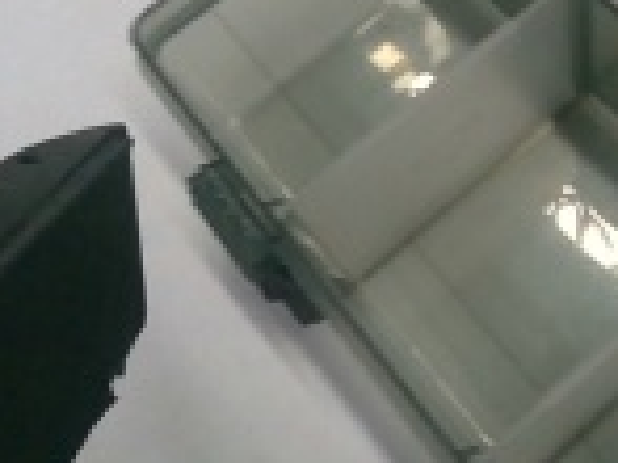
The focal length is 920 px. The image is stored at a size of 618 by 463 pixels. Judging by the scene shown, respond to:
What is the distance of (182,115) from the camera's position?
0.161 metres

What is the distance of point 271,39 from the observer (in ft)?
0.664

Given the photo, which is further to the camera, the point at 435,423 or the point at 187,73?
the point at 187,73

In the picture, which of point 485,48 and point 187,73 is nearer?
point 485,48

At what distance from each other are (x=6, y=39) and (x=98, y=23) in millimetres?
24

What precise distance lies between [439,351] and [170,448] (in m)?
0.054

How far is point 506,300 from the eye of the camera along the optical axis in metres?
0.170

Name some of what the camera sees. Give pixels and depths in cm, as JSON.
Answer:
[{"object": "box", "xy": [493, 77], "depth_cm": 15.2}]

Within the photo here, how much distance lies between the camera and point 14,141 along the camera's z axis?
218 mm

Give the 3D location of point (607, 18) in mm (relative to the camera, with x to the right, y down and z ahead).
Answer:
(49, -35, 144)

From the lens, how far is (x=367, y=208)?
0.159 meters

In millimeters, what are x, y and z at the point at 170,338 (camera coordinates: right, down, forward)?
(-27, 21, 190)

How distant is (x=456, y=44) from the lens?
0.192 metres

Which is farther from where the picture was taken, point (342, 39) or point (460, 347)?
point (342, 39)

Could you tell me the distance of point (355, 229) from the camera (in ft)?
0.533

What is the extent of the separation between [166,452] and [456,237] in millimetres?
68

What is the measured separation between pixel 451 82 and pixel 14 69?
124mm

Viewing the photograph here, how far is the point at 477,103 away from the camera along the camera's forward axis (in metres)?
0.154
